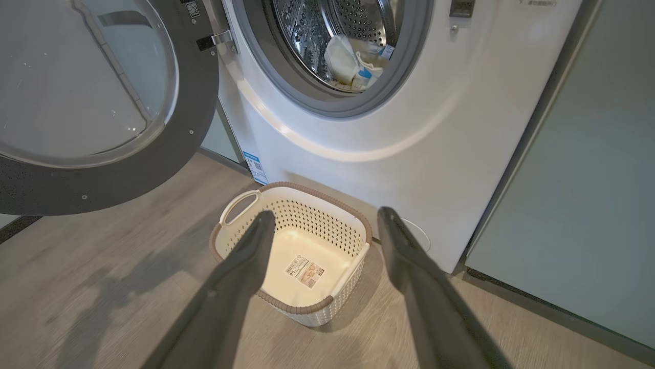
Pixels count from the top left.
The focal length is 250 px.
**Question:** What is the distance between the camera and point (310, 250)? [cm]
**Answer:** Around 61.4 cm.

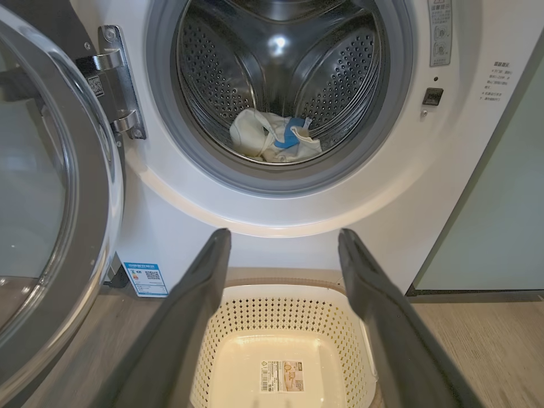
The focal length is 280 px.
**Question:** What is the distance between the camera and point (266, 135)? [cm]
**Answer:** Around 55.7 cm.

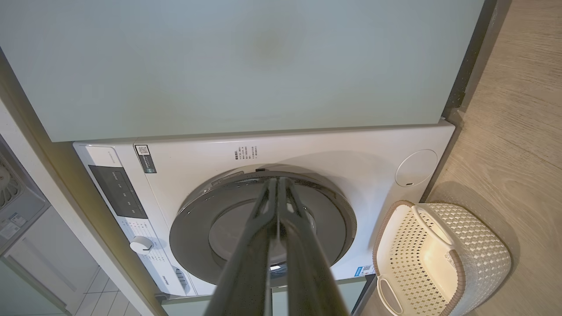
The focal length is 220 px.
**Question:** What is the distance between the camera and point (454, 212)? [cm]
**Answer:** Around 45.8 cm.

